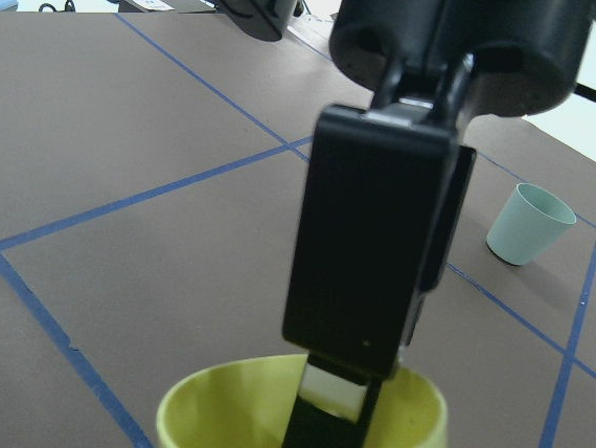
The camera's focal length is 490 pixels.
Suppose a laser rangefinder on the camera measures both. Which reflection returns later, the yellow cup @ <232, 405> or the green cup @ <534, 217>?
Answer: the green cup
In a selfie-style mirrored version of this photo, is the green cup @ <534, 217> on the left side?
Answer: yes
If a divider were set up midway between the green cup @ <534, 217> and the yellow cup @ <232, 405>, which compartment would the yellow cup @ <232, 405> end up in, from the camera's view: left or right?
Answer: left
With scissors working down from the picture's top, which of the green cup @ <534, 217> or the yellow cup @ <232, 405> do they reach first?
Answer: the green cup
